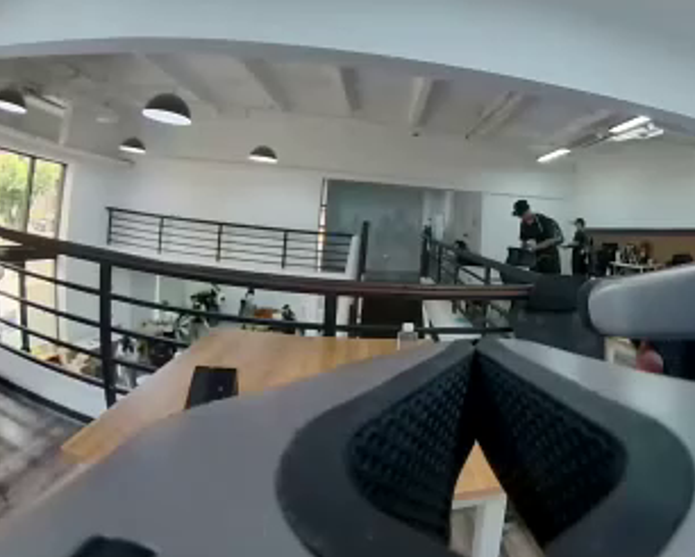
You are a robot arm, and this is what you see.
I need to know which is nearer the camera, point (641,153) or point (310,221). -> Point (641,153).
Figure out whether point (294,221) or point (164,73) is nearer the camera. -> Point (164,73).
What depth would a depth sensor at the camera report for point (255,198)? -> Roughly 7.11m.
